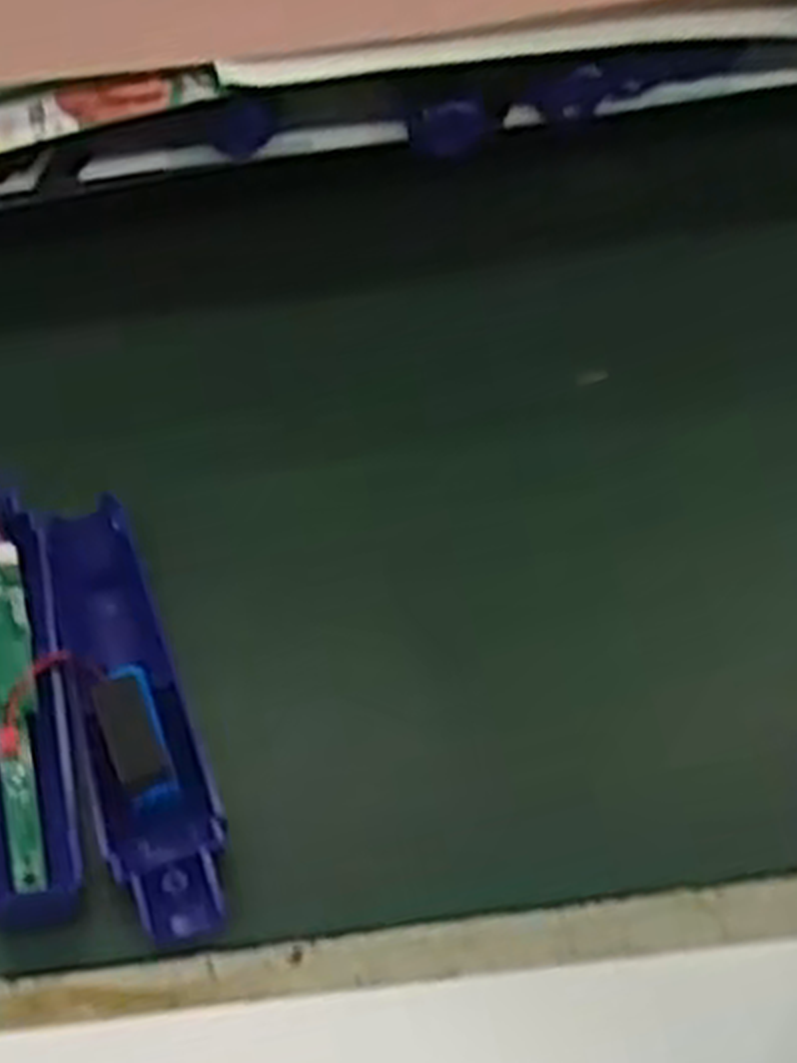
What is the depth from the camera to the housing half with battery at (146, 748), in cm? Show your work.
Edges: (55, 516), (197, 943)
Real span across the view ≈ 14.8 cm
Apparent span = √((197 - 55)² + (943 - 516)²) = 450 px
Focal length ≈ 1440 px
Distance = focal length · real span / apparent span = 1440 · 14.8 / 450 = 47.4 cm
